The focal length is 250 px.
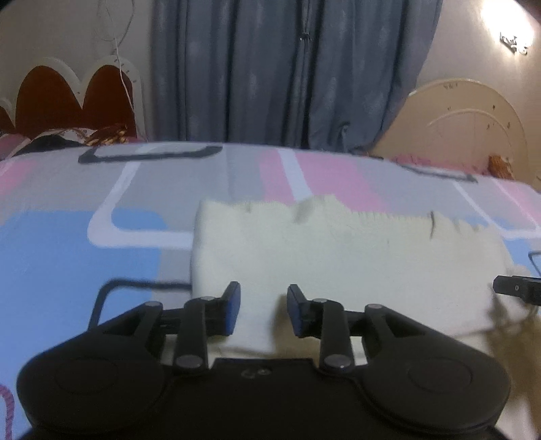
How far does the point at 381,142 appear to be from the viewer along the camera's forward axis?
1205mm

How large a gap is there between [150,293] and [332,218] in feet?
0.597

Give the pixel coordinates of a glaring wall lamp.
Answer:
(512, 41)

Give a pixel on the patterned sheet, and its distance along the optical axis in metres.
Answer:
(68, 257), 0.181 metres

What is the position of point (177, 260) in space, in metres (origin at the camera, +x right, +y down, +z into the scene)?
(-0.073, 0.025, 0.198)

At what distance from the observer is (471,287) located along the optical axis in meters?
0.185

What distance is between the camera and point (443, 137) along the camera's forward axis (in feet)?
3.863

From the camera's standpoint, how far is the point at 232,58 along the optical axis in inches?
35.94

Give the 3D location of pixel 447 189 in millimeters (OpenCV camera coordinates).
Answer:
(321, -71, 356)

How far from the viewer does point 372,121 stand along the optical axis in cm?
105.7

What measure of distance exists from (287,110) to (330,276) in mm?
1103

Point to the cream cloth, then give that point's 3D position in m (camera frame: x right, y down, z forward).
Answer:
(338,257), at (0.062, 0.024, 0.209)

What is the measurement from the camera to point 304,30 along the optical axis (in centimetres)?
85.6

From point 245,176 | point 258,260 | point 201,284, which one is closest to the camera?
point 201,284

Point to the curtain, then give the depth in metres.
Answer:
(287, 71), 1.001 metres

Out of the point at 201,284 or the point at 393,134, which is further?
the point at 393,134

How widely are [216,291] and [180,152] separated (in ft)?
0.863

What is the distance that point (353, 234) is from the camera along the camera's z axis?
236mm

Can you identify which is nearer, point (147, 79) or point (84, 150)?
point (84, 150)

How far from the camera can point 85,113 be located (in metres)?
0.981

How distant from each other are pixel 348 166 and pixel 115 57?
4.129ft
